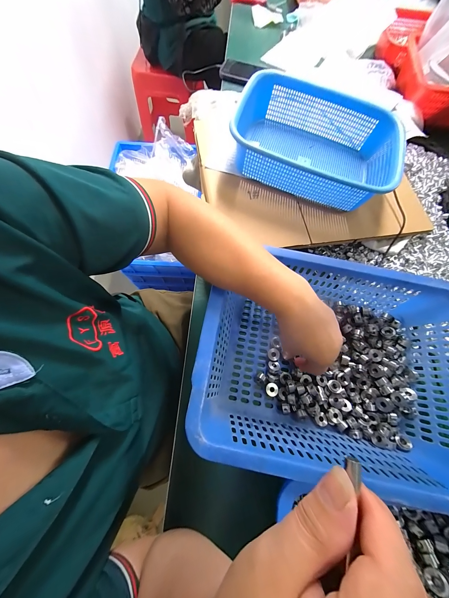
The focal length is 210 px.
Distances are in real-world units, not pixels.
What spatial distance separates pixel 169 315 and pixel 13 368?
0.354 m

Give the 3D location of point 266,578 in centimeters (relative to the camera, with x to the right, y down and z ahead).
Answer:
(2.0, 13.0, 9.6)

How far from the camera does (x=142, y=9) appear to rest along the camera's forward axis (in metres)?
0.819

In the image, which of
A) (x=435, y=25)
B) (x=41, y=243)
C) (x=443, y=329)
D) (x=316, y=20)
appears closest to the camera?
(x=41, y=243)

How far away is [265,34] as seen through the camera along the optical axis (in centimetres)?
64.7

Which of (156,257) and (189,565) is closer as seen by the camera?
(189,565)

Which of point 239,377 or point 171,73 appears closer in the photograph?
point 239,377

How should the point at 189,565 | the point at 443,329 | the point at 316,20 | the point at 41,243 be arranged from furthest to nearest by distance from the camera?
the point at 316,20
the point at 443,329
the point at 189,565
the point at 41,243

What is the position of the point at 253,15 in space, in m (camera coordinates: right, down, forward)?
(0.094, -0.915, 0.669)

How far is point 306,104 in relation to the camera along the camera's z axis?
39.5cm

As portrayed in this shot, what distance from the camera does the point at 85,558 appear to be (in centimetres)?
17.7

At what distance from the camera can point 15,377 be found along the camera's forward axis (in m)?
0.131

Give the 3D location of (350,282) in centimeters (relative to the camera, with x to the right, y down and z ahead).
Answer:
(19.5, -2.6, 32.2)

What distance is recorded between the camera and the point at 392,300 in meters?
0.335

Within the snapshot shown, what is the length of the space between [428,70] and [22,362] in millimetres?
955

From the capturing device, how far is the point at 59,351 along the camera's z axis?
169 mm

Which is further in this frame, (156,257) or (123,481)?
(156,257)

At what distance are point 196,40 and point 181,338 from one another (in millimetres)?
1187

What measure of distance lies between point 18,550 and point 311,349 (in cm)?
27.3

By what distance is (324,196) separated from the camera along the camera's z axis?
363 millimetres

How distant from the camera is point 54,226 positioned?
0.166m

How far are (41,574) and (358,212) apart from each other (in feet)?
1.868

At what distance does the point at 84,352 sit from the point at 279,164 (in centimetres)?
37.0
